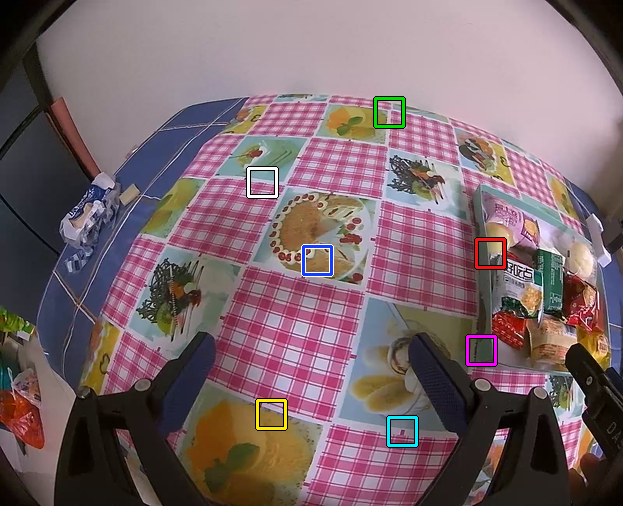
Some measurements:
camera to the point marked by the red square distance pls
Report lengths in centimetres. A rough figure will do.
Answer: Its depth is about 20 cm.
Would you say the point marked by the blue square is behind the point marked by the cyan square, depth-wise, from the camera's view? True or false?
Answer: true
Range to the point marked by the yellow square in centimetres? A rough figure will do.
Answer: 17 cm.
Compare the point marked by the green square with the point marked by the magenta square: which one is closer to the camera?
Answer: the point marked by the magenta square
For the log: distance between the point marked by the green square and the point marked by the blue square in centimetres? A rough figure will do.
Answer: 34 cm or so.
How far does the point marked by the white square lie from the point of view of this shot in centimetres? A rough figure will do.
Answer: About 30 cm.
